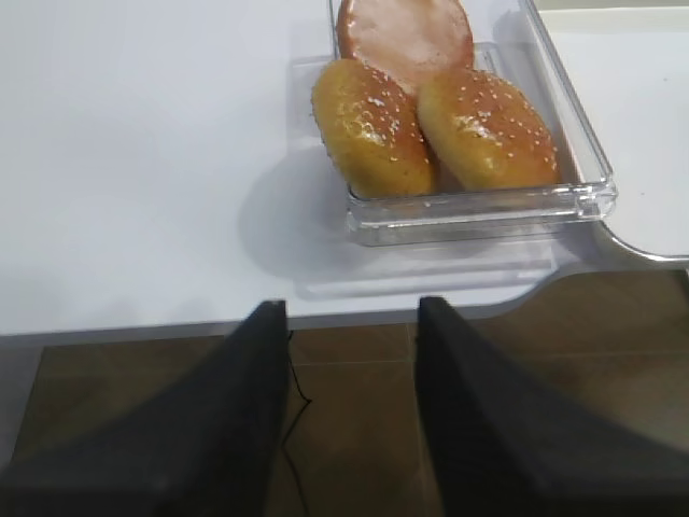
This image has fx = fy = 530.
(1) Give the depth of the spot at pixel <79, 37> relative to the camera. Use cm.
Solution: 41.9 cm
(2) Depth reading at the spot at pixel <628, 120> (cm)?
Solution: 36.0 cm
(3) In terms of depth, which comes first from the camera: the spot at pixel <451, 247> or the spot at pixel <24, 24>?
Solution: The spot at pixel <451, 247>
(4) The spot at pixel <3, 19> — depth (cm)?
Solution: 43.5 cm
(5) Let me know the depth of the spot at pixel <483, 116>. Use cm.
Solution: 26.8 cm
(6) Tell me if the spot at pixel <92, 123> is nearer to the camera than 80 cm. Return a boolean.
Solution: True
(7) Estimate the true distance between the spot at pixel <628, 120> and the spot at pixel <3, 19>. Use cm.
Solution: 48.8 cm
